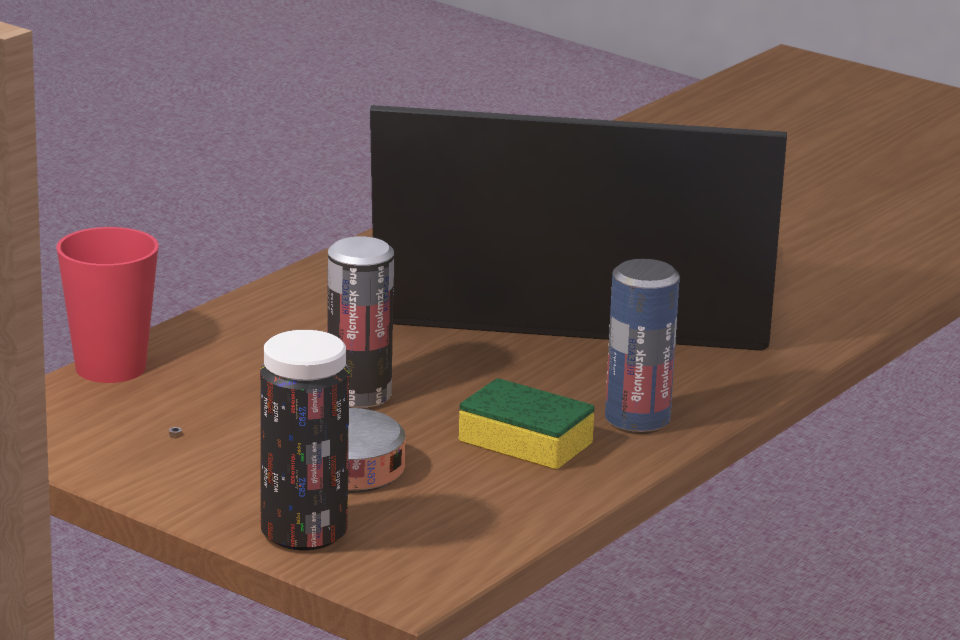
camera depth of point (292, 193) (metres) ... 4.5
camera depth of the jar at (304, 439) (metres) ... 2.0
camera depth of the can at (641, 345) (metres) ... 2.2
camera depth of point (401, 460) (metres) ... 2.1
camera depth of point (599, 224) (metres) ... 2.3
